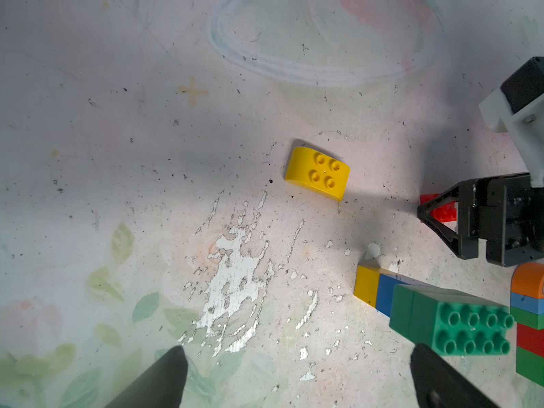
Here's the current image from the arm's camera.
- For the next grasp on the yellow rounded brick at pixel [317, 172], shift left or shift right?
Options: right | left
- right
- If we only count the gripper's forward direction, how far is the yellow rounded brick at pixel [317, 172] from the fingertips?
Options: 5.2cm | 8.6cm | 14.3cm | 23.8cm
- 14.3cm
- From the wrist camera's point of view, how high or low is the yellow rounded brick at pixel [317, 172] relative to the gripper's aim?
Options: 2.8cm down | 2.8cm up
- 2.8cm up
